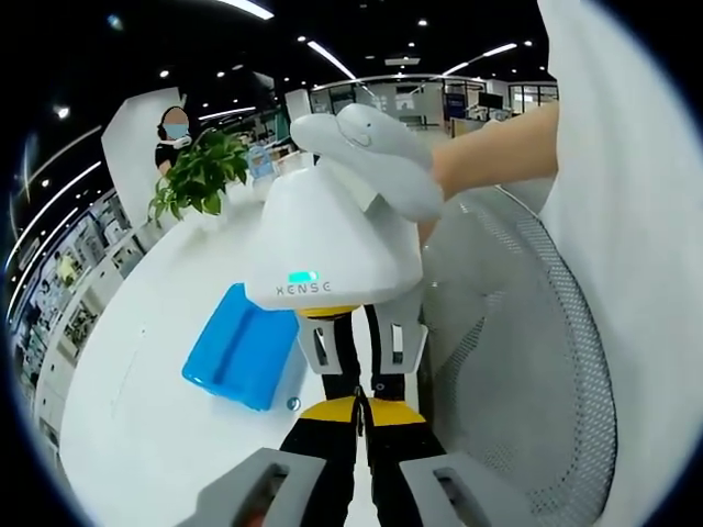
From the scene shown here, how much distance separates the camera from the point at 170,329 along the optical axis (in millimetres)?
334

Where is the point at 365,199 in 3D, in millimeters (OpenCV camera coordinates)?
(0, -25, 64)

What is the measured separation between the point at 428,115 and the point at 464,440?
20.461 feet

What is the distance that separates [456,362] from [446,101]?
5.874 metres

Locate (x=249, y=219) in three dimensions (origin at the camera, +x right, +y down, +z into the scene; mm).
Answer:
(-367, -210, 642)

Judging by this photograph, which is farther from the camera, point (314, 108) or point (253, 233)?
point (314, 108)

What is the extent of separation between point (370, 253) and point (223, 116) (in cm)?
560.8

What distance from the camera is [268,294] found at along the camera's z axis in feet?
0.226

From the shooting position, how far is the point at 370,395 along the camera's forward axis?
0.729 ft

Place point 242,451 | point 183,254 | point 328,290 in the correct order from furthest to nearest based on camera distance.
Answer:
point 183,254 > point 242,451 > point 328,290

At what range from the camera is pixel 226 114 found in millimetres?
3188

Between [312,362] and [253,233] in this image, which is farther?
[253,233]

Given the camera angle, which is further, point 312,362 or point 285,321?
point 285,321

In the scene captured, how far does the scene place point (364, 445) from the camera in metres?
0.184

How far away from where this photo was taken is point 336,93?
4409 mm

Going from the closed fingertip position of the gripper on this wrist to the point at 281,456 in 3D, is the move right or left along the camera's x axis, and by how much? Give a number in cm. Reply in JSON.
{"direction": "left", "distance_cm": 2.8}

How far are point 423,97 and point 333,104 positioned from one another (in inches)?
91.09

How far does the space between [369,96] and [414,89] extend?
1.143 m

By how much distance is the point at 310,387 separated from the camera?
0.239 meters

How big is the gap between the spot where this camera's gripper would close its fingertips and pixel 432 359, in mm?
160

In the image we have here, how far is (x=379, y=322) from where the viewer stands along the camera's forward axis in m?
0.133

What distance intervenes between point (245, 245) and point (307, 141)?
0.536 meters

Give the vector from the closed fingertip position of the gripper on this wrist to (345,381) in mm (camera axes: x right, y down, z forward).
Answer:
(-18, 6, 30)

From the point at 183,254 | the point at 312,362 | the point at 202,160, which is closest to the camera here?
the point at 312,362

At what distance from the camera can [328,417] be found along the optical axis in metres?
0.084

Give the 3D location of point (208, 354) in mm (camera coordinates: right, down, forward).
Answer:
(-212, 91, 247)

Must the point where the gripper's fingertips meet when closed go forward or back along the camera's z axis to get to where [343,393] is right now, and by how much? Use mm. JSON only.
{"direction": "forward", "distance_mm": 31}
